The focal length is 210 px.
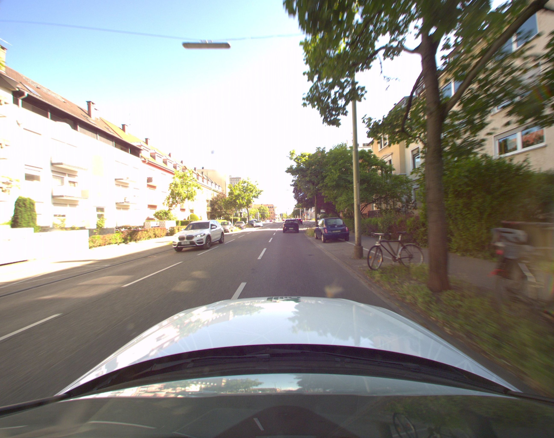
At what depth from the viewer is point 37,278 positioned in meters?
6.63

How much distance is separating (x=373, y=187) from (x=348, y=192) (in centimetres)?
217

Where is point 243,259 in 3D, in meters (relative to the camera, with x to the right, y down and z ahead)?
(-1.42, 1.57, 7.91)

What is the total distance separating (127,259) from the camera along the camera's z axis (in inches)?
381

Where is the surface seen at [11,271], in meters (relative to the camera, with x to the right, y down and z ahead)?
(-9.90, 1.95, 7.61)

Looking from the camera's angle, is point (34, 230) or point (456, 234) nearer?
point (456, 234)

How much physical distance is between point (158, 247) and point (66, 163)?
13.1 m

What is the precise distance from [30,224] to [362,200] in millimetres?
21691

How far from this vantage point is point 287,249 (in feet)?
34.1

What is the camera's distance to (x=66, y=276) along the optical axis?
665 centimetres

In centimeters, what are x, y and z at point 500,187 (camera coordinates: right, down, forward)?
(695, -96, 656)

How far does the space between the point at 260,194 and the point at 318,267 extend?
1598 inches

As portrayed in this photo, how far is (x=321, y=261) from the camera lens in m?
7.50

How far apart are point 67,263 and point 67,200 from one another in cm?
1481

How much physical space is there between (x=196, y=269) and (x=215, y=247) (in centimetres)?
593

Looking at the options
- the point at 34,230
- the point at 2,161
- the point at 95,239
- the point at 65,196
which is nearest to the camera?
the point at 34,230

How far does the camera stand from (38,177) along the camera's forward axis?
17563mm

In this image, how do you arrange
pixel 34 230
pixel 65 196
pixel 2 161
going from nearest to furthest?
pixel 34 230 → pixel 2 161 → pixel 65 196

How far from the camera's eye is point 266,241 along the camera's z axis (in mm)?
14441

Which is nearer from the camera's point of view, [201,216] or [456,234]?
[456,234]

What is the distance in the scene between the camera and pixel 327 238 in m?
12.6

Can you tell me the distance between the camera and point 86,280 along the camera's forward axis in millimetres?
5988

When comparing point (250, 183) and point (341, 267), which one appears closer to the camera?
point (341, 267)
